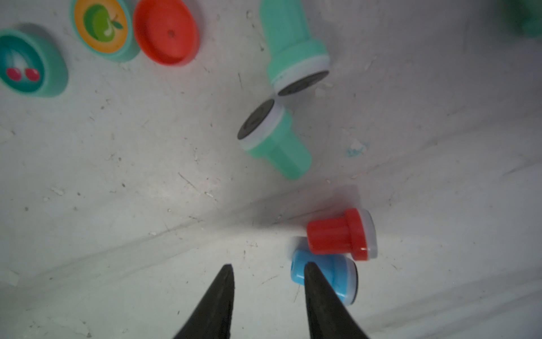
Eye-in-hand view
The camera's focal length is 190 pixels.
How far is it, along the gripper's heading, from the fingertips to the red stamp? (Unit: m)
Answer:
~0.015 meters
Move the end effector until it points at the red stamp — how far in each direction, sideways and vertical? (Unit: m)
Answer:
right: 0.039 meters and up: 0.009 meters
